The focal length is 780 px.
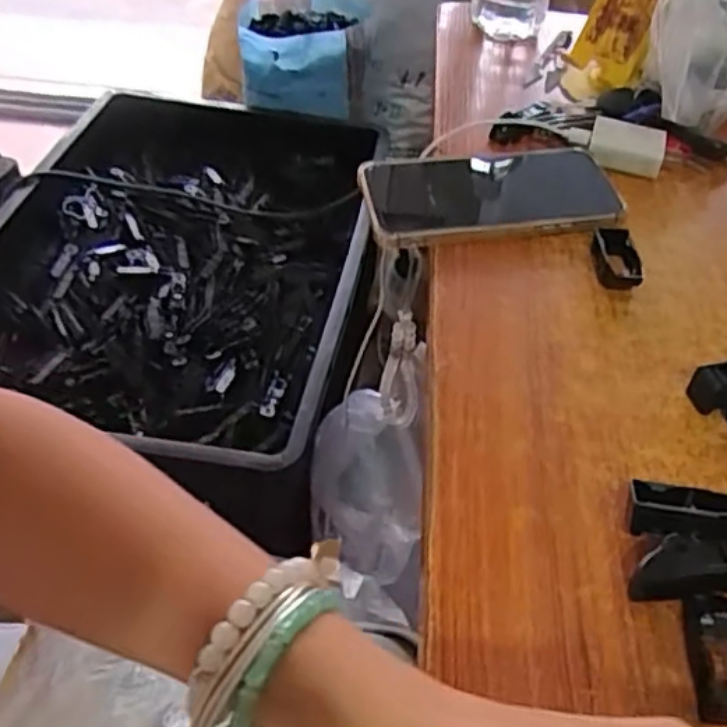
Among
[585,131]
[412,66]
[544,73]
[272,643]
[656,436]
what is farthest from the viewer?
[412,66]

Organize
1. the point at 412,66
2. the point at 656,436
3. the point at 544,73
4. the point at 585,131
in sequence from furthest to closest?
the point at 412,66 > the point at 544,73 > the point at 585,131 > the point at 656,436

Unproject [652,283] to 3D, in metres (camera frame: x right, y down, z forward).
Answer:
(0.179, -0.049, 0.465)

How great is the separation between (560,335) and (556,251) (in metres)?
0.074

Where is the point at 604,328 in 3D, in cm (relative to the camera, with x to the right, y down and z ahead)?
(13.9, -2.0, 43.7)

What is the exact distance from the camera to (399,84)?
1.244 metres

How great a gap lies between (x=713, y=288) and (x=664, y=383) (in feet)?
0.335

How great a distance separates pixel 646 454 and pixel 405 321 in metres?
0.196

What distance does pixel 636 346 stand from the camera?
42.9 centimetres

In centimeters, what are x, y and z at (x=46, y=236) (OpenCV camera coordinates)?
(-38.2, -15.8, 98.8)

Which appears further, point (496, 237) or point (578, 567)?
point (496, 237)

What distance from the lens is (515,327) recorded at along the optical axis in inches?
17.29

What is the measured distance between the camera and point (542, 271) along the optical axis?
47.0cm

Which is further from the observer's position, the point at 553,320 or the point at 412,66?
the point at 412,66

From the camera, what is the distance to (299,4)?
113.7 cm

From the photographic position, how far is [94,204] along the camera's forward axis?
1.024 meters

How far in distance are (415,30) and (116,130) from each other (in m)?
0.475

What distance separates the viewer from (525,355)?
427 millimetres

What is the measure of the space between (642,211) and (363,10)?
2.776 feet

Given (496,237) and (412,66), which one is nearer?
(496,237)

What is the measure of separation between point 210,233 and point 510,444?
27.40 inches

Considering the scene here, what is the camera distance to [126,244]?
0.974m

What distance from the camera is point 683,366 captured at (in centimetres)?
41.3
